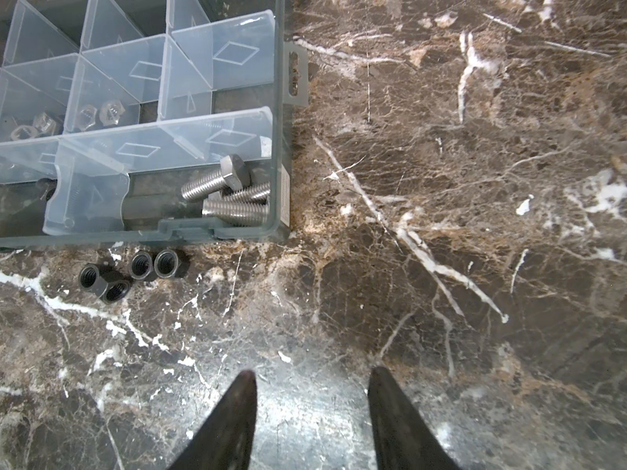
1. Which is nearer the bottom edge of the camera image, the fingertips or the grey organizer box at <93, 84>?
The fingertips
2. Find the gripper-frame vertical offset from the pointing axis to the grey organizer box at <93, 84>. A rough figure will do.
9 cm up
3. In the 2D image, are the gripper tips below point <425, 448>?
Nope
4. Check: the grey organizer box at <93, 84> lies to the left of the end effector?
Yep
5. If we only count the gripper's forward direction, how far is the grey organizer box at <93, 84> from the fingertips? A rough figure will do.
About 16 cm
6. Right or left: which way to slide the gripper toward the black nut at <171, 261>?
Left
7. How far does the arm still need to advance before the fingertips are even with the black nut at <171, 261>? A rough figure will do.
About 11 cm
